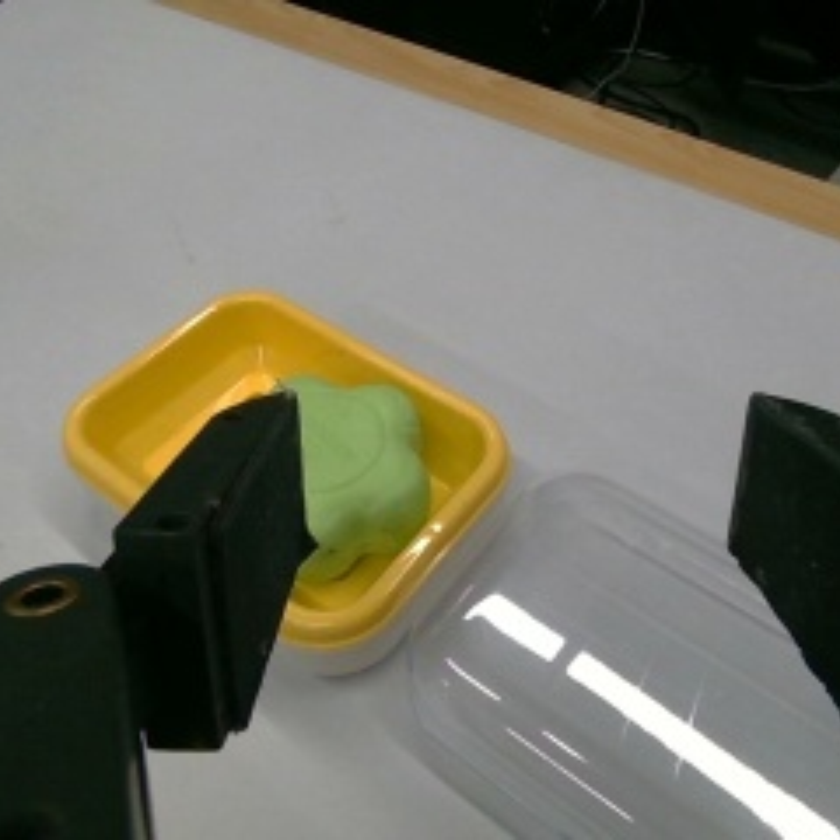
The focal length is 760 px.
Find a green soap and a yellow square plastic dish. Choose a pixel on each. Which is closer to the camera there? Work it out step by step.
Green soap: at (358, 421), depth ≈ 22.9 cm
Yellow square plastic dish: at (250, 341), depth ≈ 28.8 cm
Compare the depths: 22.9 < 28.8
Answer: green soap
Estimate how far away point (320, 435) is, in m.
0.225
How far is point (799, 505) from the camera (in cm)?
8.9
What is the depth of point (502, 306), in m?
0.329
